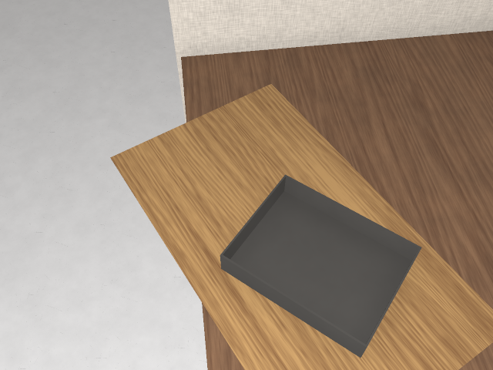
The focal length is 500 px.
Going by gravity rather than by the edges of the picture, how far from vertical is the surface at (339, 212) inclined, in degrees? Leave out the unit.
0

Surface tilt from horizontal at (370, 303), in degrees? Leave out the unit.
0

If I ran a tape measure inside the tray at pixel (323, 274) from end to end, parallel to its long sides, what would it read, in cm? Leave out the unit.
22.2

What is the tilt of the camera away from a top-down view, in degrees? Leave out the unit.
36

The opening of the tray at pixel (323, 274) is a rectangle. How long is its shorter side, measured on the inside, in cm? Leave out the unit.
16.7

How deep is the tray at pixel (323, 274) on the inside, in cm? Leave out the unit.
3.9

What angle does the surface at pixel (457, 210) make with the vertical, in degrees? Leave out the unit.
90

